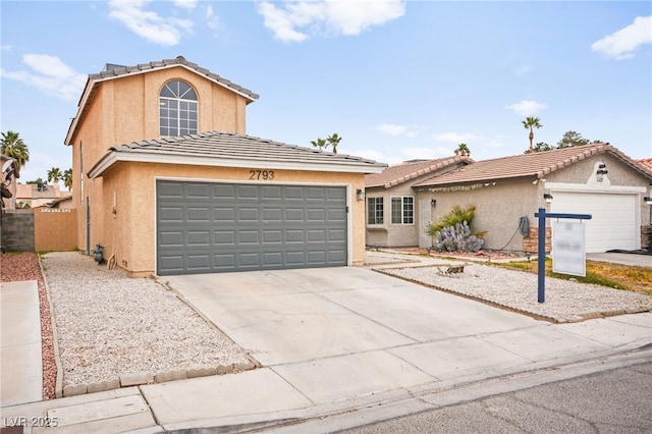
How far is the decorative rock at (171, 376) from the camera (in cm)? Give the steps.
Opposite edges: (154, 378), (186, 373)
True size ~ 36.2 cm
Size in the image = sqrt((186 - 154)**2 + (378 - 373)**2) = 32 px
Focal length ~ 490 px
Depth = focal length * true size / size in the image = 490 * 36.2 / 32 = 554.3 cm
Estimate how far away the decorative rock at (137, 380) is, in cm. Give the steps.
Opposite edges: (120, 381), (154, 377)
True size ~ 37.2 cm
Size in the image = sqrt((154 - 120)**2 + (381 - 377)**2) = 34 px
Depth = focal length * true size / size in the image = 490 * 37.2 / 34 = 536.1 cm
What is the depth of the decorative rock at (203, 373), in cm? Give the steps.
Opposite edges: (186, 374), (216, 370)
True size ~ 34.5 cm
Size in the image = sqrt((216 - 186)**2 + (374 - 370)**2) = 30 px
Depth = focal length * true size / size in the image = 490 * 34.5 / 30 = 563.5 cm
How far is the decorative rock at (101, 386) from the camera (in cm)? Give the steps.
Opposite edges: (87, 389), (120, 383)
True size ~ 35.0 cm
Size in the image = sqrt((120 - 87)**2 + (389 - 383)**2) = 34 px
Depth = focal length * true size / size in the image = 490 * 35.0 / 34 = 504.4 cm
